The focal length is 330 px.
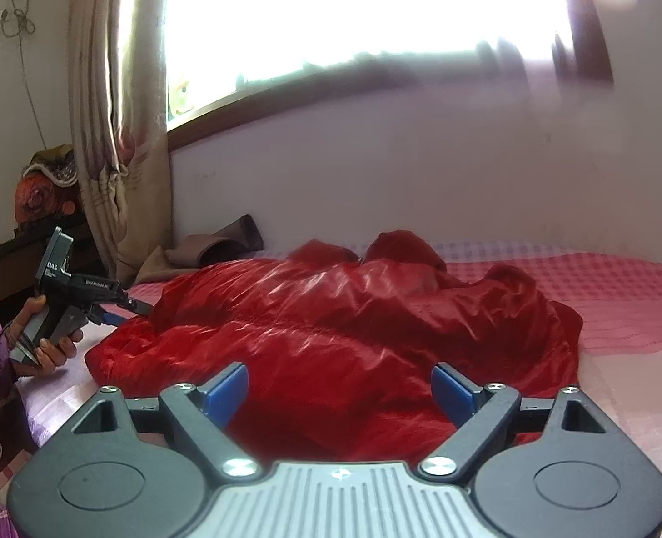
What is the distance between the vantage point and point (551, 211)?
480mm

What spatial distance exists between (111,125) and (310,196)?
624 mm

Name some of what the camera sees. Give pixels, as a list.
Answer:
- pink bedspread [639,311]

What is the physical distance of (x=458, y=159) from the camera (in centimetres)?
53.5

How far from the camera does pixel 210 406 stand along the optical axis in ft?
0.304

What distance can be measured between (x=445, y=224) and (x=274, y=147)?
0.387 metres

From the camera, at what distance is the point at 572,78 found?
386 mm

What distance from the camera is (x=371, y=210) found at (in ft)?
2.117

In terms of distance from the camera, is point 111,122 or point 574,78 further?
point 111,122

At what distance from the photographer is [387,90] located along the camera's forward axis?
54.8 cm

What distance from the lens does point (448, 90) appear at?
19.67 inches

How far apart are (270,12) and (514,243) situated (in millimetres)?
778

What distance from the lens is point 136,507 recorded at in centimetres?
3.7

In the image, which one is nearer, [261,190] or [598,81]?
[598,81]

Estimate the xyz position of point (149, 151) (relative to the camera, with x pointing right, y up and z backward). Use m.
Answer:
(-0.512, 0.339, -0.834)

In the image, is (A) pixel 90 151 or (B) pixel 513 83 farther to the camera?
(A) pixel 90 151

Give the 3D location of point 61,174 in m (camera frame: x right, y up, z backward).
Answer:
(-0.930, 0.342, -0.878)

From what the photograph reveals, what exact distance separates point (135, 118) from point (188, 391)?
3.283ft
